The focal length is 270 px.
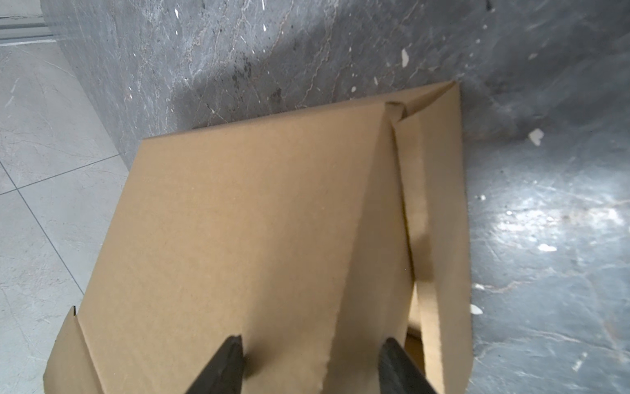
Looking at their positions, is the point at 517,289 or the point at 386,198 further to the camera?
the point at 517,289

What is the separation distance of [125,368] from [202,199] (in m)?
0.092

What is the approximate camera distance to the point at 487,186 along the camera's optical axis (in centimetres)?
12.6

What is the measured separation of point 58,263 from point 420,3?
76.1 centimetres

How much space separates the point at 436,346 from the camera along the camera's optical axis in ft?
0.389

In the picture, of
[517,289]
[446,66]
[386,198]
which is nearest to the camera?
[386,198]

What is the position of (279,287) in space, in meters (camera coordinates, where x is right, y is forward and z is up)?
(-0.013, 0.096, -0.029)

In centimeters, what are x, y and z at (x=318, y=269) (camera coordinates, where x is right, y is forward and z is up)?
(0.1, 8.8, -2.1)

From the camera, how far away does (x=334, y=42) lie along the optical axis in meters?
0.145

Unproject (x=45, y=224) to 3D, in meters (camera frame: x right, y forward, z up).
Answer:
(-0.555, 0.564, -0.052)

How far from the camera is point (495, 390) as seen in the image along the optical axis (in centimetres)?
17.3

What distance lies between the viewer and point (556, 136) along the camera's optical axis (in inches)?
4.04

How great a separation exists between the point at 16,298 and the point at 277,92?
687 millimetres

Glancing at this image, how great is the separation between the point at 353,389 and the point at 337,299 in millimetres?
27

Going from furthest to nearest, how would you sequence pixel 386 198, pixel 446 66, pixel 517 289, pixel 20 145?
pixel 20 145, pixel 517 289, pixel 446 66, pixel 386 198

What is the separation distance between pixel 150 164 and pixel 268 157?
6.14 inches

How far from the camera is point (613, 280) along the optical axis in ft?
0.362

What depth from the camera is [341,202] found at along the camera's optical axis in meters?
0.090

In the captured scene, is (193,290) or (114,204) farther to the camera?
(114,204)

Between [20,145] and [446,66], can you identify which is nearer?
[446,66]

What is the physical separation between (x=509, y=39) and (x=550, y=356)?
14.4 centimetres

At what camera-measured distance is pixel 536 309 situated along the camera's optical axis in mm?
135

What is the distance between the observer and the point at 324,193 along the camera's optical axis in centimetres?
9.6
